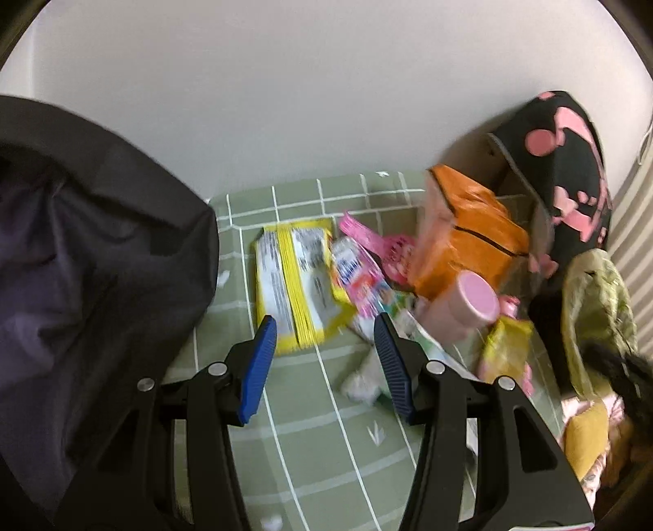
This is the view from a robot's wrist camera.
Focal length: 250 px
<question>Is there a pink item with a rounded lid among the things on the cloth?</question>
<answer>Yes, there is.</answer>
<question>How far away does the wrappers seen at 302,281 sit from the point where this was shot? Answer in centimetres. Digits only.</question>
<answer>19.9</answer>
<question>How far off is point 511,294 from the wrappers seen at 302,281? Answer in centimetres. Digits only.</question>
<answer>27.9</answer>
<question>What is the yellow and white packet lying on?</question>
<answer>A green cloth with white lines.</answer>
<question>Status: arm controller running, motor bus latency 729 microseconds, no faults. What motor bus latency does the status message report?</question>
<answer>The motor bus latency is 729 microseconds.</answer>
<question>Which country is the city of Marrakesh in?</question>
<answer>Marrakesh is in Morocco.</answer>
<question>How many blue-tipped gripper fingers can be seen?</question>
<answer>Two.</answer>
